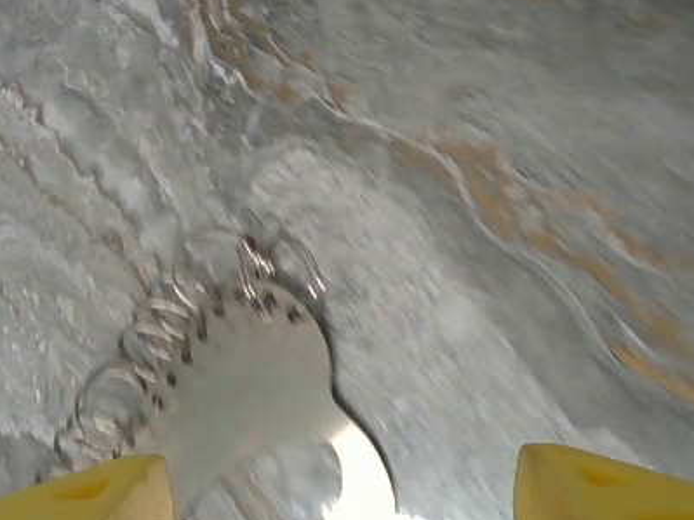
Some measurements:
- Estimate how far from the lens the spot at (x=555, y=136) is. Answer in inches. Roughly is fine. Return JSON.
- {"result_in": 6}
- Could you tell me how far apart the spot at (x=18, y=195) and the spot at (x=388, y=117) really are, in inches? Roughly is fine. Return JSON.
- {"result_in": 6}
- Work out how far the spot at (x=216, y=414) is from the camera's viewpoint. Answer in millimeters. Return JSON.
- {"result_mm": 201}
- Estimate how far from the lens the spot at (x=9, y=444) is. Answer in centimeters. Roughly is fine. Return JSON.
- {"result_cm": 26}
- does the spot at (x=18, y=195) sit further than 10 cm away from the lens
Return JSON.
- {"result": true}
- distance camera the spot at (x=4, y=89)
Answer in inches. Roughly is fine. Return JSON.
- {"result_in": 9}
